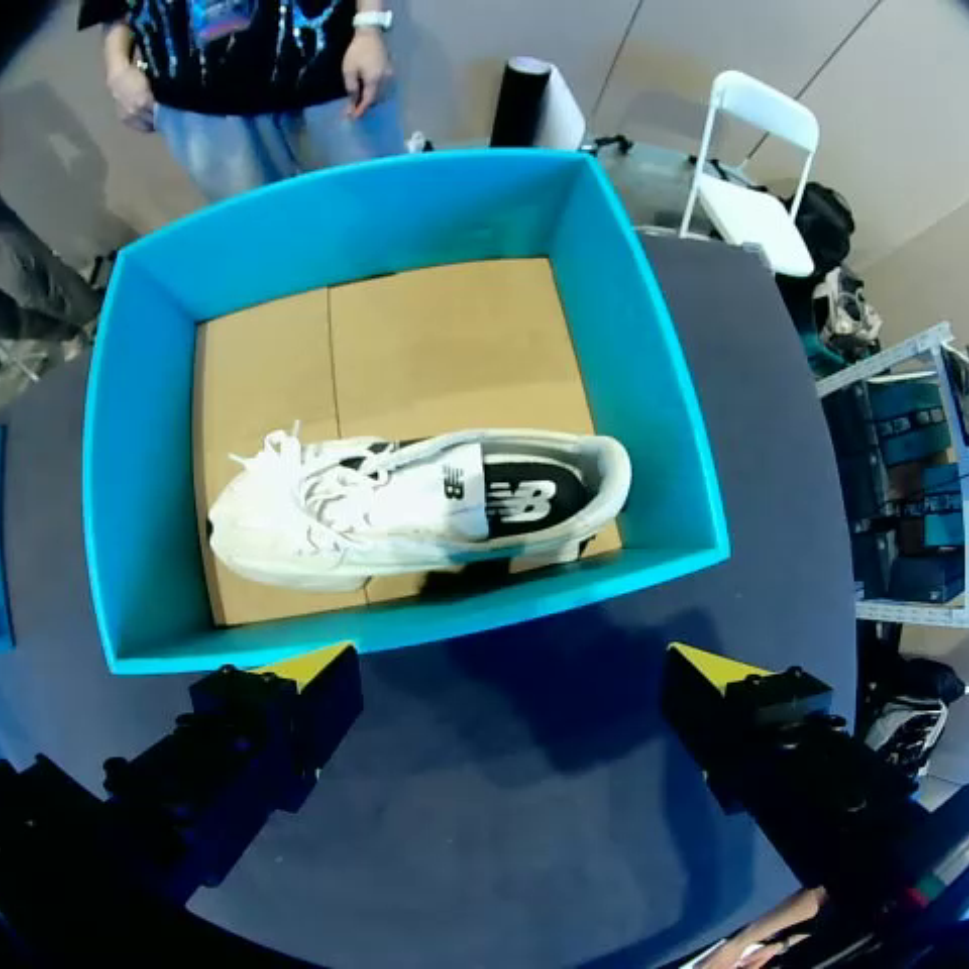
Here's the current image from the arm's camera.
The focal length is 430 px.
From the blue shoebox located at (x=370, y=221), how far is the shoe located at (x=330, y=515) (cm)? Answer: Approx. 22.7 cm
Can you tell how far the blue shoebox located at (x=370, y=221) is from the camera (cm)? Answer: Approx. 26.6 cm
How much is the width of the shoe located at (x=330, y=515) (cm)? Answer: Approx. 7.7 cm
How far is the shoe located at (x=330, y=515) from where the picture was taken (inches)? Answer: Approx. 9.2 in
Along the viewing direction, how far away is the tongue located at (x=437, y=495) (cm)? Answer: Approx. 22.7 cm
